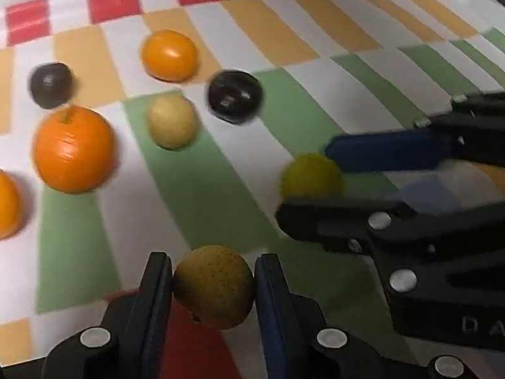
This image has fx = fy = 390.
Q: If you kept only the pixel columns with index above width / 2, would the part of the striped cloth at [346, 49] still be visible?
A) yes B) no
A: A
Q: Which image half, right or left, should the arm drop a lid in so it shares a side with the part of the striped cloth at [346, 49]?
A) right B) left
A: A
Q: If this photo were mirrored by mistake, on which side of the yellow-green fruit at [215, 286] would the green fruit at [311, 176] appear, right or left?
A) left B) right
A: A
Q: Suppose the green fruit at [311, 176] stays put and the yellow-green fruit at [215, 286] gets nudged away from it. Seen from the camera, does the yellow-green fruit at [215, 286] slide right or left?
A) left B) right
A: A
